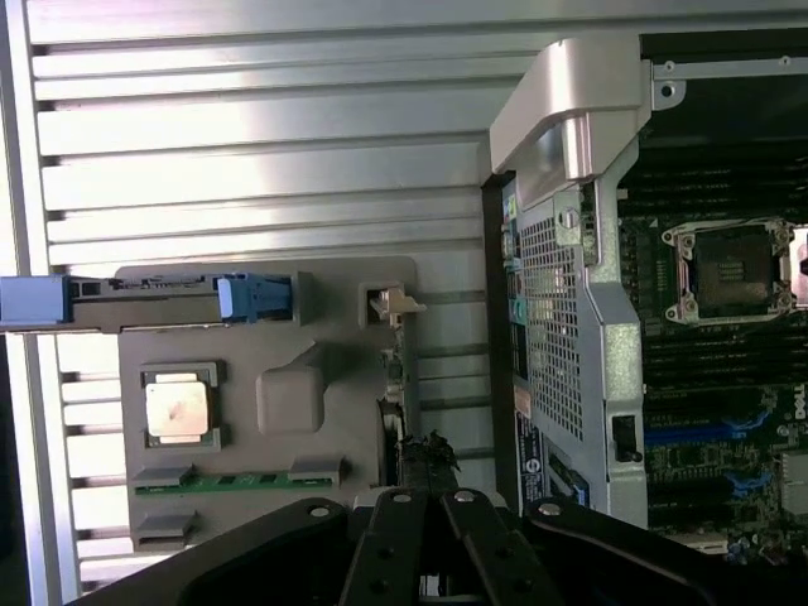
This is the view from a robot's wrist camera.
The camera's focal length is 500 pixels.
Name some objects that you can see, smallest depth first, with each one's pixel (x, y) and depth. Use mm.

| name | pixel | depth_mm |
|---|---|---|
| silver computer case | [570, 129] | 210 |
| CPU processor | [181, 404] | 344 |
| green RAM module | [192, 484] | 347 |
| green computer motherboard | [713, 246] | 355 |
| CPU processor | [729, 270] | 356 |

